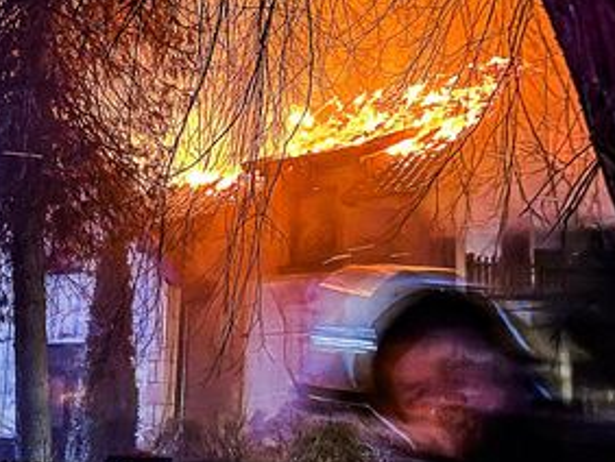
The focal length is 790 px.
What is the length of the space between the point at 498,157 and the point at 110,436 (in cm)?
1290

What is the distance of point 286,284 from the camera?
61.0ft

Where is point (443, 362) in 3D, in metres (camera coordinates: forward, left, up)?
(2.72, -0.43, -0.44)

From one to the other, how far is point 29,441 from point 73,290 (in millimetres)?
4310

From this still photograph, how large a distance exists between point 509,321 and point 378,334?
0.45 meters

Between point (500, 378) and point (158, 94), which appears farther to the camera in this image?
point (158, 94)

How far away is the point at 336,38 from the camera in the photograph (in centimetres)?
634

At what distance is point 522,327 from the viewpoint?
2939mm

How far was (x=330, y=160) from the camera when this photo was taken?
57.9 feet

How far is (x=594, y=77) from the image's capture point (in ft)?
12.0

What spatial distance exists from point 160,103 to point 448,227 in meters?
8.45

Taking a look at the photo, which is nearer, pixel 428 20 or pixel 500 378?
pixel 500 378

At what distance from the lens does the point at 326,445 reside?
14.1 metres

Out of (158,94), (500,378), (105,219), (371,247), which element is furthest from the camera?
(371,247)

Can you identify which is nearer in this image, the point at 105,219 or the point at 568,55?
the point at 568,55

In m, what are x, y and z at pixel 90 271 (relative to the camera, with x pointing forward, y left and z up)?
(14.44, 4.07, -0.75)

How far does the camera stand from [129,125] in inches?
405

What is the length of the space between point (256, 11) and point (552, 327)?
315 cm

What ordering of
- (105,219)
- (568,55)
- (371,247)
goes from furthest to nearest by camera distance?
(371,247) → (105,219) → (568,55)

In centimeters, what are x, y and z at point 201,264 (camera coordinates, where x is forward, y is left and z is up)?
(1819, 245, -78)

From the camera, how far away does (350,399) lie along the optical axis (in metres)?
3.30

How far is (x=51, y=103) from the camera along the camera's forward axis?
11.6 m

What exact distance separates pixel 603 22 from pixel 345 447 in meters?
11.5
